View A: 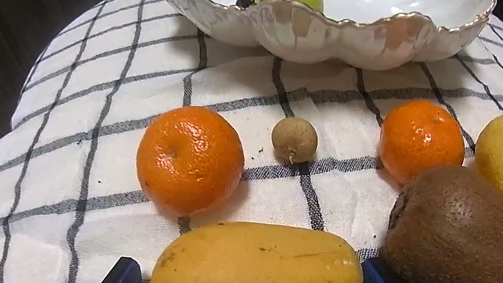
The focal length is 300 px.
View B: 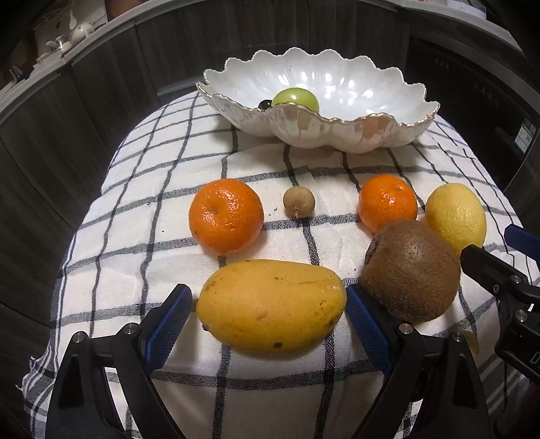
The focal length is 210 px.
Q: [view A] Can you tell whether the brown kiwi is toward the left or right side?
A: Right.
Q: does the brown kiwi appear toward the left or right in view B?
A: Right.
